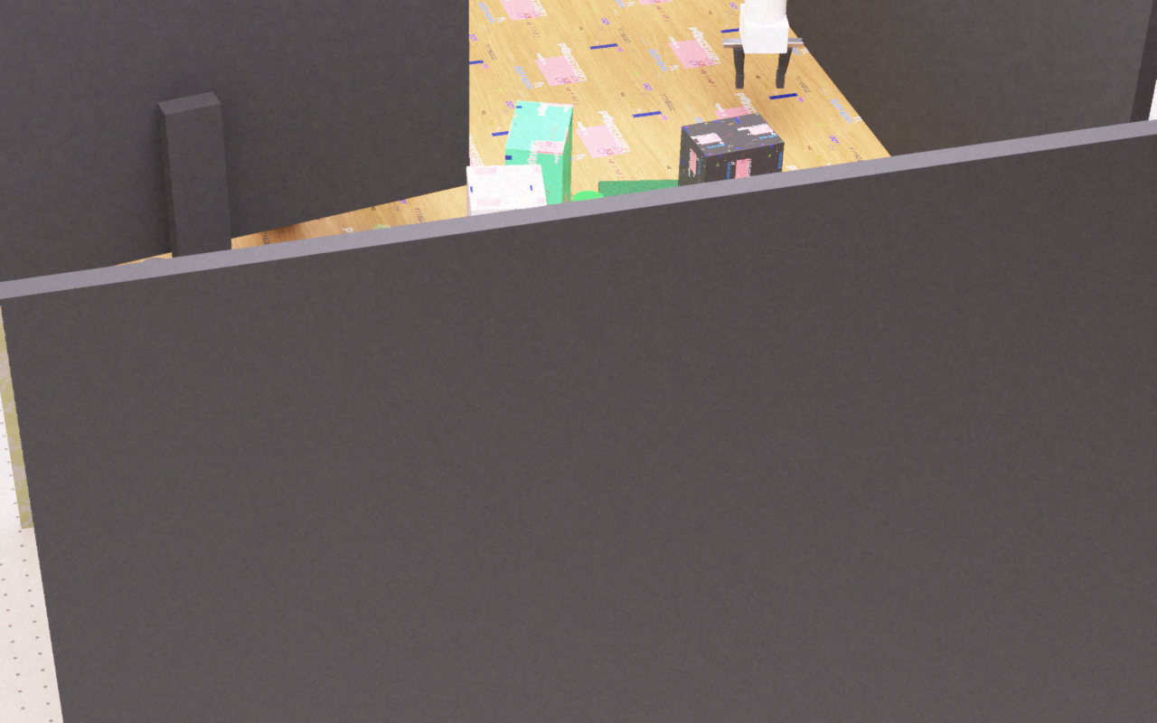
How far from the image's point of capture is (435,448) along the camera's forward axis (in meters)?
1.691

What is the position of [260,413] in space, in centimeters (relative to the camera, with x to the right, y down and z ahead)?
(-22.4, 3.7, 162.6)

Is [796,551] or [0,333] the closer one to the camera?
[796,551]

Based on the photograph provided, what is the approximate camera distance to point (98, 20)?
2.124m

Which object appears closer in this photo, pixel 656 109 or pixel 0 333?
pixel 656 109

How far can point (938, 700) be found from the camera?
2.025 m

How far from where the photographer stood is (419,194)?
239.5cm

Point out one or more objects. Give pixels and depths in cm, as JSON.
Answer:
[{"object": "monitor", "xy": [218, 120], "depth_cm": 220.7}]

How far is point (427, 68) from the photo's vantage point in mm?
2312

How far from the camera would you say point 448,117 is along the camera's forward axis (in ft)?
7.734

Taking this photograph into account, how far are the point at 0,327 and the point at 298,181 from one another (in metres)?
0.915

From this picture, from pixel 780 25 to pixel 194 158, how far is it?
70.1 centimetres

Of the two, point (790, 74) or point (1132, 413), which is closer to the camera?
point (1132, 413)

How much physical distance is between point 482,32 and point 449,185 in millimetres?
558

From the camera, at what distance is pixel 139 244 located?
2278mm

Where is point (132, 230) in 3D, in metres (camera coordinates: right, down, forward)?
(-0.439, -0.129, 2.265)

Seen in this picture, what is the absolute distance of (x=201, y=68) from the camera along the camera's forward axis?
2.198 meters

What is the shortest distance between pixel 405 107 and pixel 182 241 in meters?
0.263
